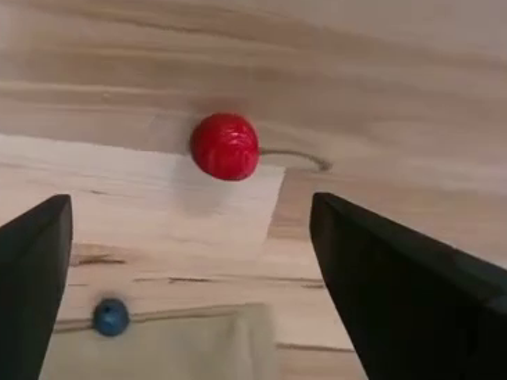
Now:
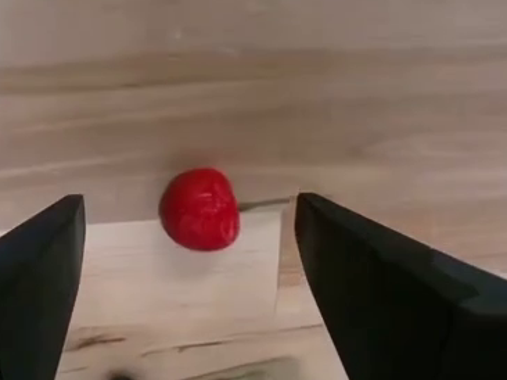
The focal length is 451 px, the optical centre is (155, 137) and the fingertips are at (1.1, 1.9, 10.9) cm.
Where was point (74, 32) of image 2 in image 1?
out of view
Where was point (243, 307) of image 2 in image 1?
[234, 249]
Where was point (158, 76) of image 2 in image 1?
[212, 27]
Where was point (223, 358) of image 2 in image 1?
[205, 295]
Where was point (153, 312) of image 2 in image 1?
[155, 241]
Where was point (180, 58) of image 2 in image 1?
[233, 15]
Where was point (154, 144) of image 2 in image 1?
[195, 86]
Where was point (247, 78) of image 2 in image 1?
[283, 43]
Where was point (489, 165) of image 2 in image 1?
[462, 160]
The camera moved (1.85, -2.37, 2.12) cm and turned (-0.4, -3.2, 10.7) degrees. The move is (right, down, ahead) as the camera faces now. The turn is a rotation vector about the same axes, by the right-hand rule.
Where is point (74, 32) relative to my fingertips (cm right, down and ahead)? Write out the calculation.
In image 1: out of view, so can't triangulate
Depth by eye ≈ 11.8 cm
Right of the camera = (x − centre x) × depth ÷ focal length = (74 − 155) × 11.8 ÷ 451 = -2.1 cm
Down from the camera = (y − centre y) × depth ÷ focal length = (32 − 137) × 11.8 ÷ 451 = -2.7 cm
Offset = (right, down, depth) − fingertips = (-2.1, -2.7, 11.8) − (1.1, 1.9, 10.9) = (-3.2, -4.6, 0.9) cm
Is that point where the fingertips would close? no
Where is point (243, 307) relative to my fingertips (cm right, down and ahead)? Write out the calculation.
In image 1: (234, 249)
Lens distortion: small
Without the rotation = (234, 249) rotated by (0.4, 3.2, -10.7) degrees = (279, 228)
Shift in y = 228 − 307 = -79 px
Pixels from centre = 228 − 137 = 91 px
Depth = (focal length × move down − pixels from centre × move ahead) ÷ shift = (451 × (-2.37) − 91 × 2.12) ÷ (-79) = (-1068.87 − 192.92) ÷ (-79) = -1261.79 ÷ (-79) = 16.0 cm
Right of the camera = (x − centre x) × depth ÷ focal length = (243 − 155) × 16.0 ÷ 451 = 3.1 cm
Down from the camera = (y − centre y) × depth ÷ focal length = (307 − 137) × 16.0 ÷ 451 = 6.0 cm
Offset = (right, down, depth) − fingertips = (3.1, 6.0, 16.0) − (1.1, 1.9, 10.9) = (2.0, 4.1, 5.1) cm
Is that point where the fingertips would close? no
